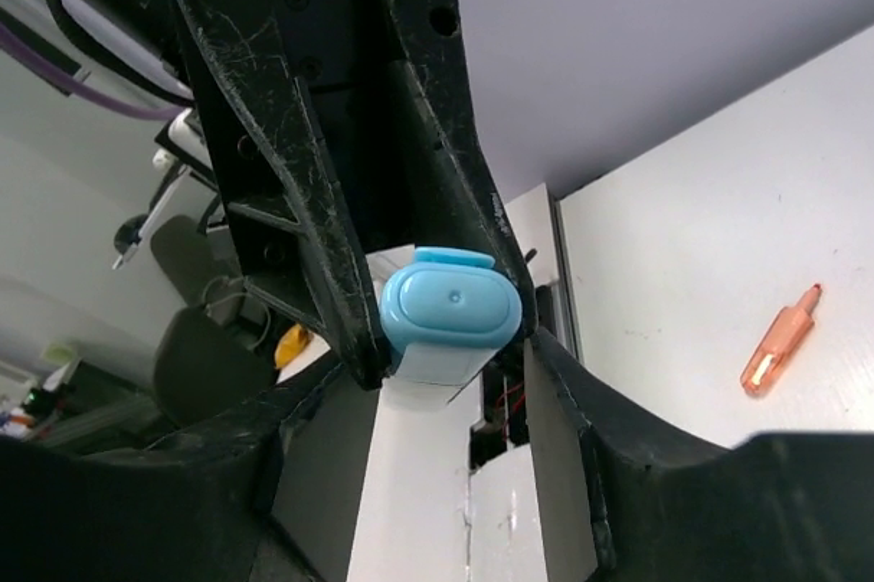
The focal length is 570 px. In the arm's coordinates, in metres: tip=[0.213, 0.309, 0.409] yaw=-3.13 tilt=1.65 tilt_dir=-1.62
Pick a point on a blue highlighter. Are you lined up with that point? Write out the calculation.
Blue highlighter: at (449, 309)
Going straight down, the gripper lands at: (450, 337)
Error right in the picture ~ 0.032 m
Error up in the picture ~ -0.033 m, after correcting for the viewing angle (in raw pixels, the point is above the landing spot)
Picture right, in the arm's axes = (cos(yaw), sin(yaw)) = (cos(-3.13), sin(-3.13)) = (-1.000, -0.012)
Picture up, in the arm's axes = (-sin(yaw), cos(yaw)) = (0.012, -1.000)
Move = error right * picture right + error up * picture up = 0.032 * (-1.000, -0.012) + (-0.033) * (0.012, -1.000) = (-0.032, 0.033) m
Goal = tip + move = (0.213, 0.309) + (-0.032, 0.033) = (0.181, 0.342) m
Length of the move = sqrt((-0.032)**2 + 0.033**2) = 0.046 m
Lined up (within 0.02 m)? 0.046 >= 0.02, so no
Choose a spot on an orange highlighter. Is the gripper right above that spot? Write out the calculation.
Orange highlighter: at (792, 323)
Going straight down, the gripper lands at: (450, 337)
Error right in the picture ~ 0.071 m
Error up in the picture ~ 0.222 m
Picture right, in the arm's axes = (cos(yaw), sin(yaw)) = (cos(-3.13), sin(-3.13)) = (-1.000, -0.012)
Picture up, in the arm's axes = (-sin(yaw), cos(yaw)) = (0.012, -1.000)
Move = error right * picture right + error up * picture up = 0.071 * (-1.000, -0.012) + 0.222 * (0.012, -1.000) = (-0.068, -0.223) m
Goal = tip + move = (0.213, 0.309) + (-0.068, -0.223) = (0.145, 0.086) m
Length of the move = sqrt((-0.068)**2 + (-0.223)**2) = 0.233 m
Lined up (within 0.02 m)? 0.233 >= 0.02, so no
